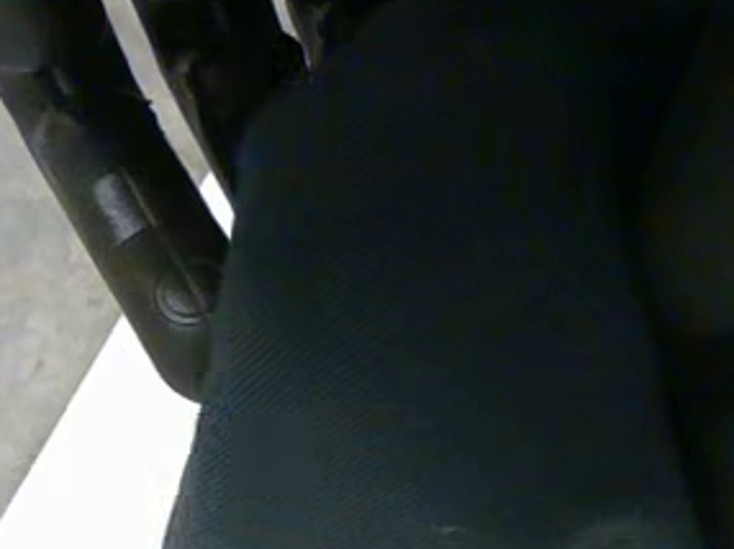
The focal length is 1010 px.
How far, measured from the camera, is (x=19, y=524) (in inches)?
20.30

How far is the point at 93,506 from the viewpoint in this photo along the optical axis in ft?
1.54

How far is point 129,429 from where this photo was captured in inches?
19.14

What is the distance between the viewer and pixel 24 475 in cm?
54.5

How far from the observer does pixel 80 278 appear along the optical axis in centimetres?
56.2
